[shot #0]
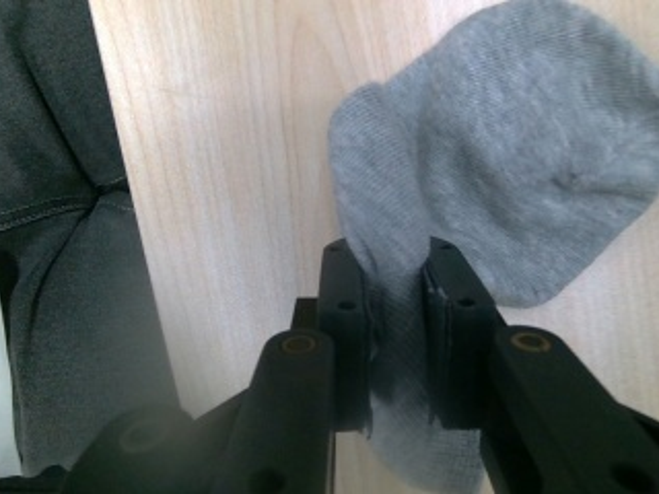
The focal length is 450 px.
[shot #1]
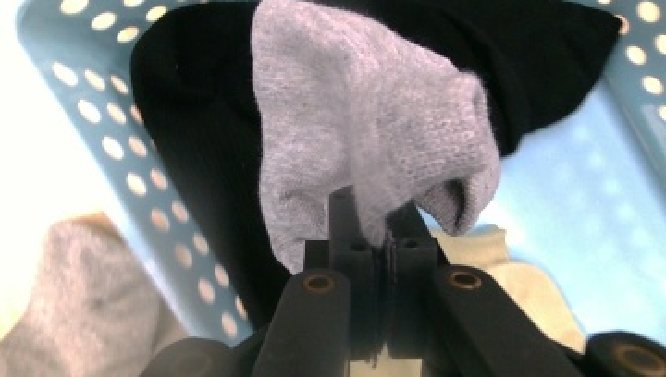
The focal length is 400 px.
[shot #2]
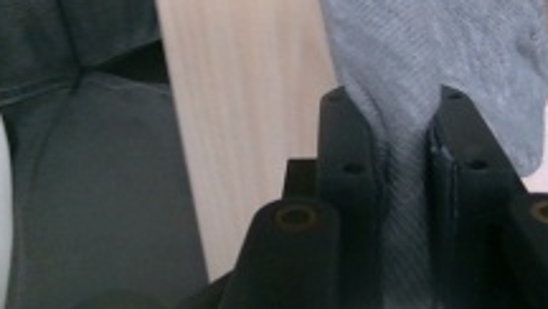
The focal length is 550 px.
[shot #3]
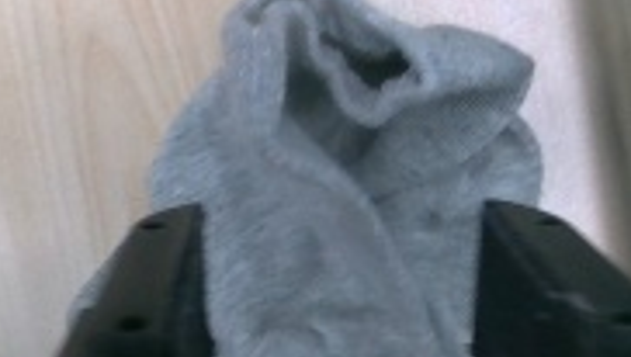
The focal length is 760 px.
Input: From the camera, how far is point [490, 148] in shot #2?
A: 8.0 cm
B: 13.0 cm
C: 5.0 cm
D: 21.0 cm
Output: A
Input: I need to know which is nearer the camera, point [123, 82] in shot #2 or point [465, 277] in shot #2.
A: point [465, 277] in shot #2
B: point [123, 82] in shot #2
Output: A
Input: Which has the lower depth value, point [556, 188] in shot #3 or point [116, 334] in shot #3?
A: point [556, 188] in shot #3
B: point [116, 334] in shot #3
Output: B
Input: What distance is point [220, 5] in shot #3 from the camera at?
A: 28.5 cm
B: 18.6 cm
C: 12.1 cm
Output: B
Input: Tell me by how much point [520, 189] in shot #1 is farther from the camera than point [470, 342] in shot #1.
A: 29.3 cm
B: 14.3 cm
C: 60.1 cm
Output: B
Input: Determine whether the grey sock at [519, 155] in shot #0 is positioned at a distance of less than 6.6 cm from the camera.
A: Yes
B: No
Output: B
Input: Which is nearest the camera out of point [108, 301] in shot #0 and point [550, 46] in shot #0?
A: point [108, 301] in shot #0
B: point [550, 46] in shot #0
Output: B
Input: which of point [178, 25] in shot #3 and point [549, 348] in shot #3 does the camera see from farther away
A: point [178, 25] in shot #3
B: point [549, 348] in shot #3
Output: A
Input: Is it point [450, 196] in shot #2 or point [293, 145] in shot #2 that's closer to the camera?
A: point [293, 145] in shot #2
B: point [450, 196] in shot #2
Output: B
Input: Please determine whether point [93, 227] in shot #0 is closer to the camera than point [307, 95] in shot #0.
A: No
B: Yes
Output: A
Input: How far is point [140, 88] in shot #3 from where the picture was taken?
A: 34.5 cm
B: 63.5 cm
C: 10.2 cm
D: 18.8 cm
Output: D
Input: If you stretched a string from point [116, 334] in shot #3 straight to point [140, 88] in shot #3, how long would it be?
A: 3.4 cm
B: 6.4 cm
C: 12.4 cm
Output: C
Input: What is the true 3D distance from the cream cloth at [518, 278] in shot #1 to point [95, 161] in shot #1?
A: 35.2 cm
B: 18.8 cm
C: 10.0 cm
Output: B
